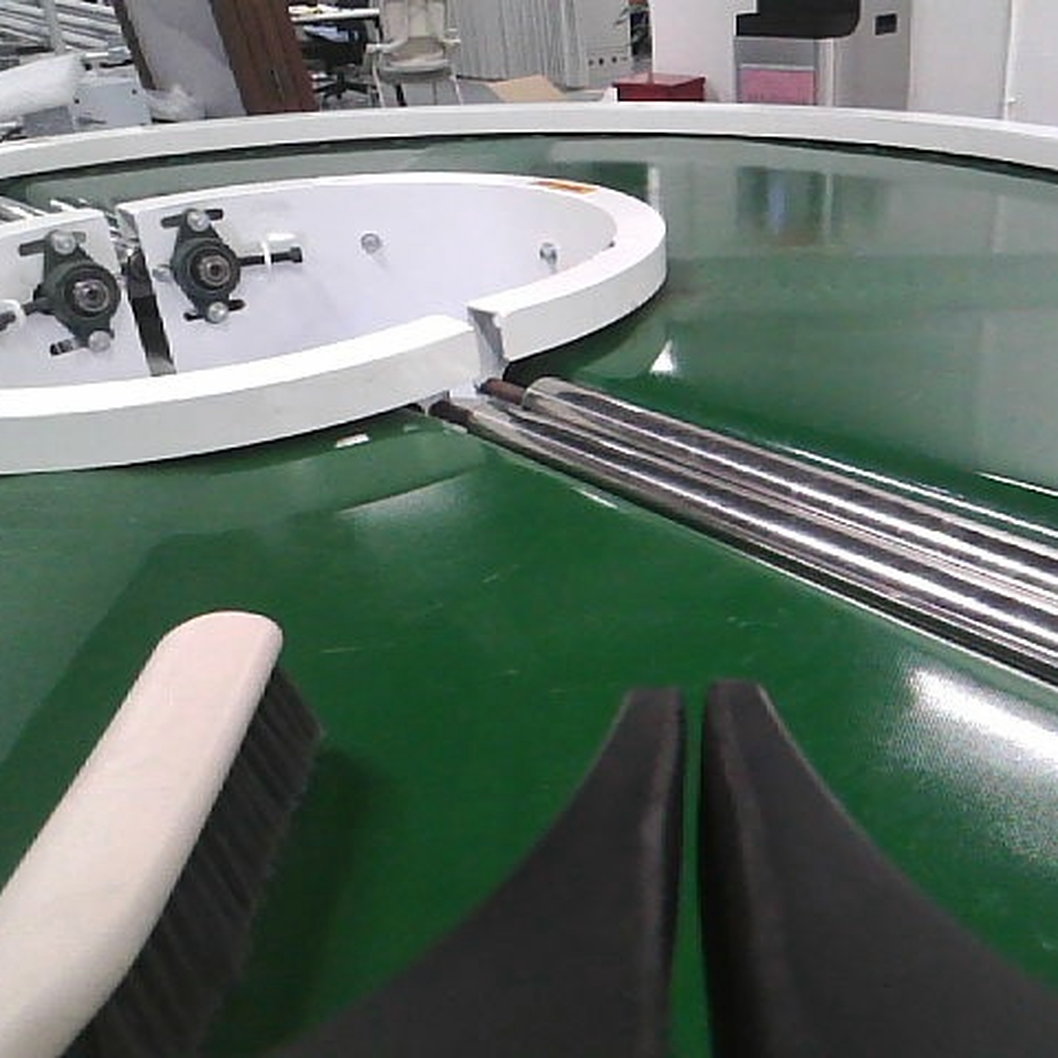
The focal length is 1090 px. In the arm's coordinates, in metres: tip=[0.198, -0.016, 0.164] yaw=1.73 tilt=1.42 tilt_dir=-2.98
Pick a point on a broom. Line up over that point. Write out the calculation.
Broom: at (115, 836)
Spot straight below the gripper: below the image
Offset right in the image ~ -0.133 m
Offset up in the image ~ 0.092 m
Image right, in the arm's axes = (cos(yaw), sin(yaw)) = (cos(1.73), sin(1.73)) = (-0.159, 0.987)
Image up, in the arm's axes = (-sin(yaw), cos(yaw)) = (-0.987, -0.159)
Move = offset right * image right + offset up * image up = -0.133 * (-0.159, 0.987) + 0.092 * (-0.987, -0.159) = (-0.070, -0.146) m
Target = tip + move = (0.198, -0.016) + (-0.070, -0.146) = (0.128, -0.162) m
Length of the move = sqrt((-0.070)**2 + (-0.146)**2) = 0.162 m
Already lined up (within 0.02 m)? 0.162 >= 0.02, so no
